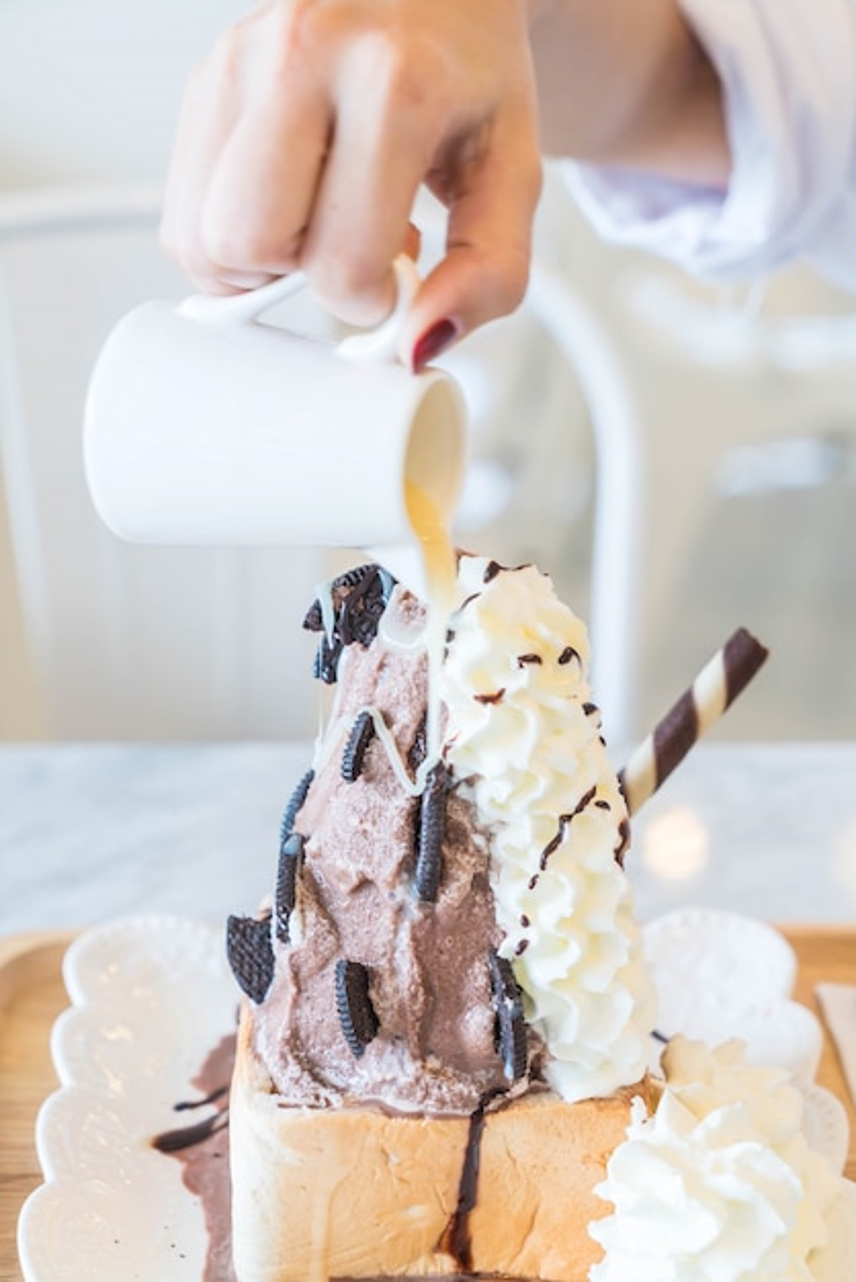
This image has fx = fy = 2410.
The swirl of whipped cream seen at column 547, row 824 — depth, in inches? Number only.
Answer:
20.0
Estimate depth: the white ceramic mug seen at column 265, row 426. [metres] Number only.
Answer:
0.449
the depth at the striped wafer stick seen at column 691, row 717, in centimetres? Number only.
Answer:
57.4
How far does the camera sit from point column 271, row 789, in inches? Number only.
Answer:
30.1
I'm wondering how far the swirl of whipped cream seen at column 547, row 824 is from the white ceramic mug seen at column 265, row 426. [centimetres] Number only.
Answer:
11.3
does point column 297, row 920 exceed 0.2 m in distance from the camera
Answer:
Yes.
